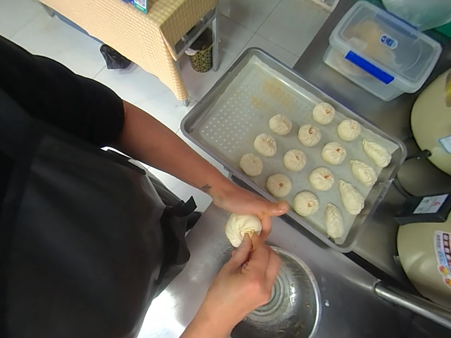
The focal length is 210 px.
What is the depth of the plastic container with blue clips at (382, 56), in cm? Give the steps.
Edge pixels: (335, 26), (426, 80)
Actual size ≈ 34.8 cm
Size in the image = √((426 - 335)² + (80 - 26)²) = 106 px
Depth = focal length × actual size / size in the image = 210 × 34.8 / 106 = 68.9 cm
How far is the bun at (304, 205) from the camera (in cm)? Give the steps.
Edge pixels: (293, 204), (318, 204)
Actual size ≈ 7.3 cm
Size in the image = 318 - 293 = 25 px
Depth = focal length × actual size / size in the image = 210 × 7.3 / 25 = 61.3 cm
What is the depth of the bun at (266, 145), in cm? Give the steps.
Edge pixels: (265, 133), (265, 156)
Actual size ≈ 6.9 cm
Size in the image = 156 - 133 = 23 px
Depth = focal length × actual size / size in the image = 210 × 6.9 / 23 = 63.0 cm
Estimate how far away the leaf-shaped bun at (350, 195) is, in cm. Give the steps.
Edge pixels: (338, 181), (361, 210)
Actual size ≈ 10.6 cm
Size in the image = √((361 - 338)² + (210 - 181)²) = 37 px
Depth = focal length × actual size / size in the image = 210 × 10.6 / 37 = 60.2 cm
